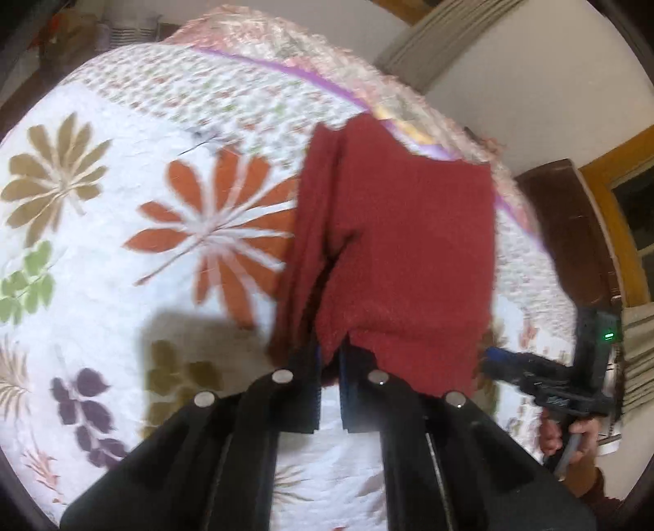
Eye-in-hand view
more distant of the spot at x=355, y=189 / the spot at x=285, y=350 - the spot at x=355, y=189
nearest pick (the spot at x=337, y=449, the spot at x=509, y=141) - the spot at x=337, y=449
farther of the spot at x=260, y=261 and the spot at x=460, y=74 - the spot at x=460, y=74
